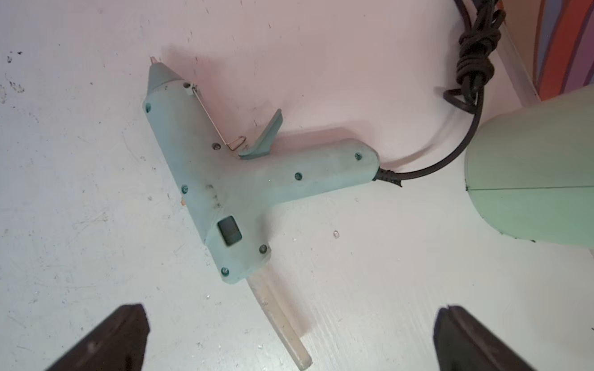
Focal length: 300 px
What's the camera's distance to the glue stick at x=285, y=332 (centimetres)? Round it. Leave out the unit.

23

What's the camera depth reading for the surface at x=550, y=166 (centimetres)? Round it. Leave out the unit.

19

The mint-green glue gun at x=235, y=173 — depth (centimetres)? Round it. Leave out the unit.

22

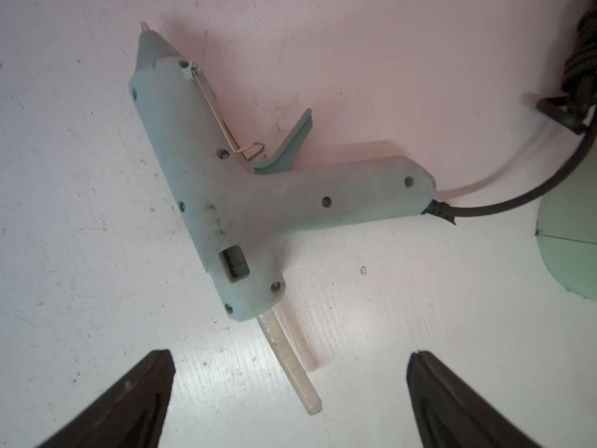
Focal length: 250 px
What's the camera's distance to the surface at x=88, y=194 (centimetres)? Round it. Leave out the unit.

17

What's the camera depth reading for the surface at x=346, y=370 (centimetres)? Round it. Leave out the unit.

19

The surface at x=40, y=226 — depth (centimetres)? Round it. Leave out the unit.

17

